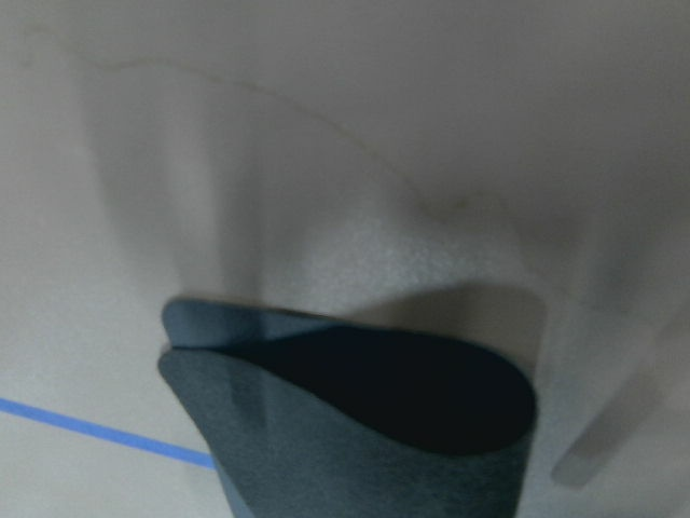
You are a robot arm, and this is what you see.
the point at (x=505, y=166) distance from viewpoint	86 millimetres
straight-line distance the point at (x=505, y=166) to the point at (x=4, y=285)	135 millimetres
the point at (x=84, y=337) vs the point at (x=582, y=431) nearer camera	The point at (x=582, y=431)
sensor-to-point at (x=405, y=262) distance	105 millimetres
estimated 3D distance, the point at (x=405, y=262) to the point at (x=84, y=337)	101 millimetres
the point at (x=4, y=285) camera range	138 millimetres
